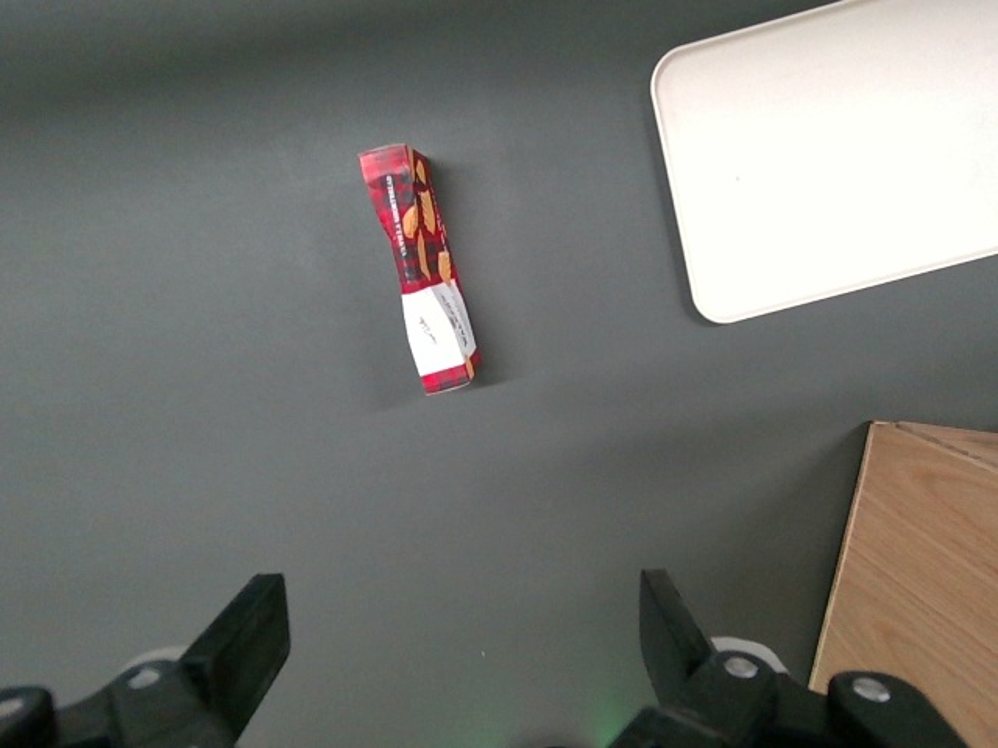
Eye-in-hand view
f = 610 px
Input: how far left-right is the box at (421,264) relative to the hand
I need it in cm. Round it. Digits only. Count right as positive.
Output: -6
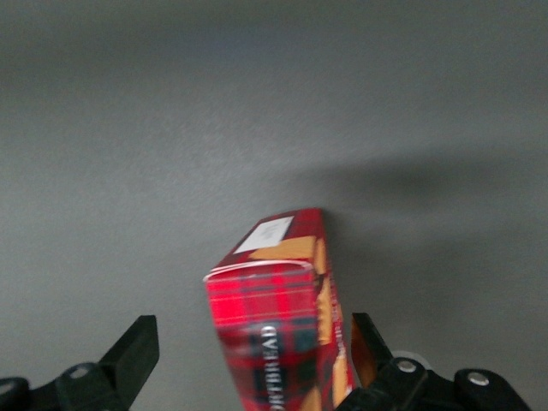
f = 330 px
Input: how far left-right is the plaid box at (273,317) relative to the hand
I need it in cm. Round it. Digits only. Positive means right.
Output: 1
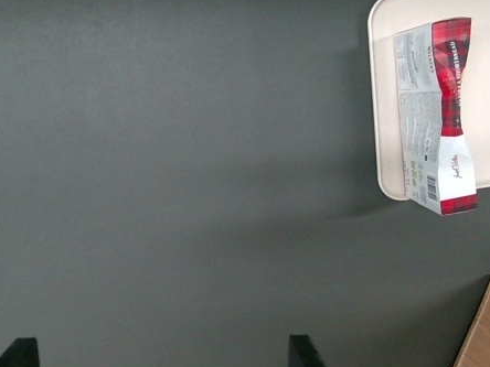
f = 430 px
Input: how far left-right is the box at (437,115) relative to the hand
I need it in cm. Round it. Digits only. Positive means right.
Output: 29
